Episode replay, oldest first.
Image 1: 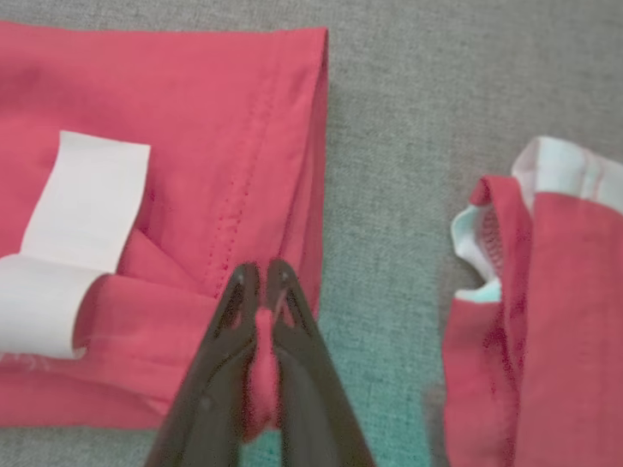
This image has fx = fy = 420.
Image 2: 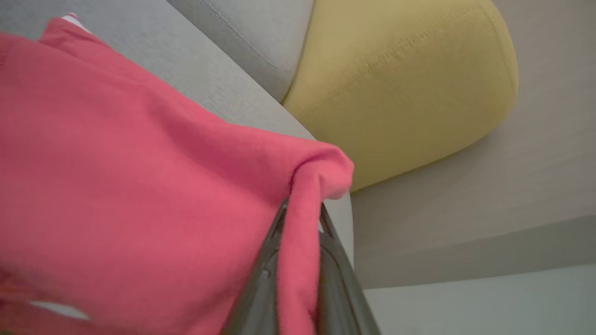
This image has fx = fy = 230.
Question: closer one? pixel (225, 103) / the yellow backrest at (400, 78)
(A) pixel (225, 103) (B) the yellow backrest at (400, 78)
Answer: A

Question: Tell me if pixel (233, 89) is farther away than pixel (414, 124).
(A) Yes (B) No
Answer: B

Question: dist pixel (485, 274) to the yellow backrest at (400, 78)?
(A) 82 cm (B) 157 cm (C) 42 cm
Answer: C

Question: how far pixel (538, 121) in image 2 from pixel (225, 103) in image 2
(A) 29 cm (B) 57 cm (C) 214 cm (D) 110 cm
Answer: B

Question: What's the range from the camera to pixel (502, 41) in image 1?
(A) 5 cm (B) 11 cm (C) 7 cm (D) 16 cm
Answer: D

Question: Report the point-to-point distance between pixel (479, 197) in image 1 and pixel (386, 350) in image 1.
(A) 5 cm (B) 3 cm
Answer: A

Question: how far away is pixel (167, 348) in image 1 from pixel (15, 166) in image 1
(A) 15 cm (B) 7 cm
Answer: B

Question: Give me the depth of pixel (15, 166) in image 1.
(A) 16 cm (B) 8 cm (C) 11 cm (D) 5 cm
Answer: C

